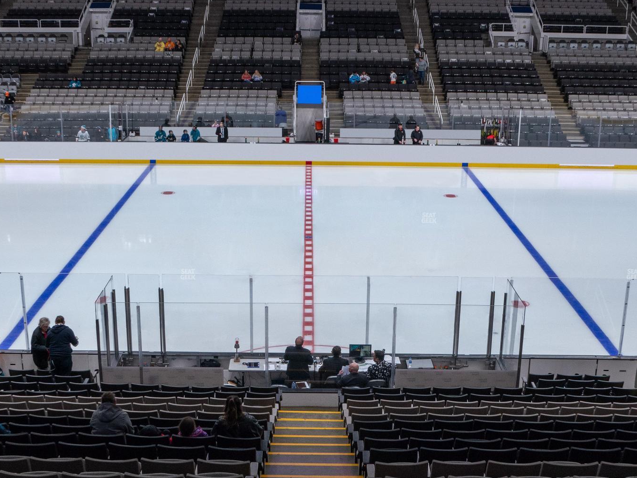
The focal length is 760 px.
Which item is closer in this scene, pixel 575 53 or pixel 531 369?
pixel 531 369

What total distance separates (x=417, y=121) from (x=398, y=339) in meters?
15.1

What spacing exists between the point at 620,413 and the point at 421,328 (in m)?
2.55

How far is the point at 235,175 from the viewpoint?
69.1 feet

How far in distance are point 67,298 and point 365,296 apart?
12.6 feet

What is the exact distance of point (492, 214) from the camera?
1693cm

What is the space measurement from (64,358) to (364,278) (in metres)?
3.72

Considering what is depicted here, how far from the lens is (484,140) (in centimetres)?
2267

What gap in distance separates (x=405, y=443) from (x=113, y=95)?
831 inches

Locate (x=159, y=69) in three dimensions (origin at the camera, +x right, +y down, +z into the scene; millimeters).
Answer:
(-5687, -6055, 26833)

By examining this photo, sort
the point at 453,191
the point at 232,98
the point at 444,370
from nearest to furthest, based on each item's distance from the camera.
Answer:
the point at 444,370, the point at 453,191, the point at 232,98

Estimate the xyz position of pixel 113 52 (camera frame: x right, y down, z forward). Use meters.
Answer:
(-7.72, -7.04, 28.29)

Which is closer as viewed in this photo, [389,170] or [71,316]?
[71,316]

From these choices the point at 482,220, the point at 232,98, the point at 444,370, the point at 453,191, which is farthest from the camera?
the point at 232,98

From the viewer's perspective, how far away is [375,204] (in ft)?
58.4

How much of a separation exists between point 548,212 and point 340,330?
9.39 m

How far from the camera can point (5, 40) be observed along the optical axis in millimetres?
28845

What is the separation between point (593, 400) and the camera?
8050 mm

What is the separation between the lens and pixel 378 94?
81.1ft

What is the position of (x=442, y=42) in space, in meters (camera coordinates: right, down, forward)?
(4.78, -7.62, 29.38)

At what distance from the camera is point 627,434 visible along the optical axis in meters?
6.02

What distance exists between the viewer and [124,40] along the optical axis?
29677mm
